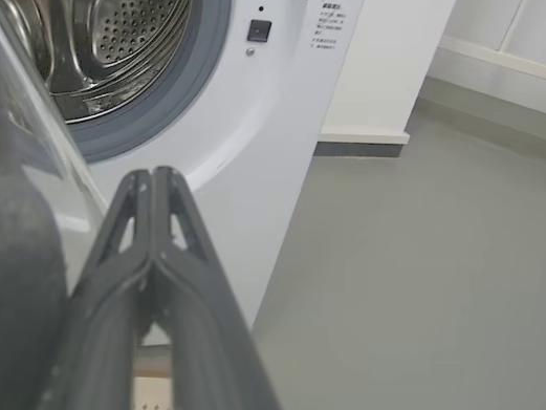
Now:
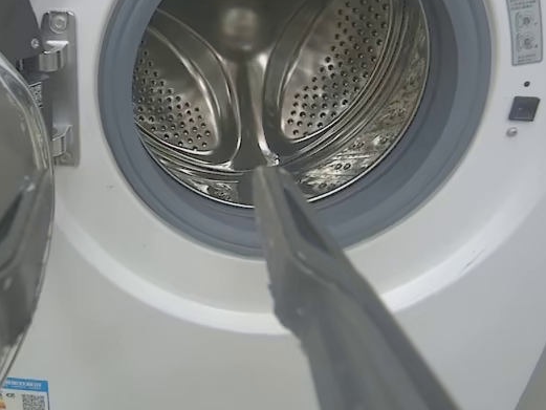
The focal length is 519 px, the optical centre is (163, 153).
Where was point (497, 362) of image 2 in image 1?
[249, 251]
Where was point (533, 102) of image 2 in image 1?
[267, 25]
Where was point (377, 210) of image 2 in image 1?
[142, 121]
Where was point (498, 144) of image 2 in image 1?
[239, 62]
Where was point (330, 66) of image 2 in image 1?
out of view
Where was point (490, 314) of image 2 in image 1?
[240, 210]
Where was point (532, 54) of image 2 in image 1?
out of view
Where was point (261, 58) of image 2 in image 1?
out of view
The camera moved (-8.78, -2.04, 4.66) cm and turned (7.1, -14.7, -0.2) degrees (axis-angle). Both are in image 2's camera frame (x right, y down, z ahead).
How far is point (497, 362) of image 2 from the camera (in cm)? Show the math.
Same point in image 1: (249, 251)
Lens distortion: too large to triangulate
Depth by eye ≈ 54.9 cm
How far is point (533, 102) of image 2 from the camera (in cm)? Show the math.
Same point in image 1: (267, 25)
Lens distortion: too large to triangulate
Depth by eye ≈ 45.1 cm
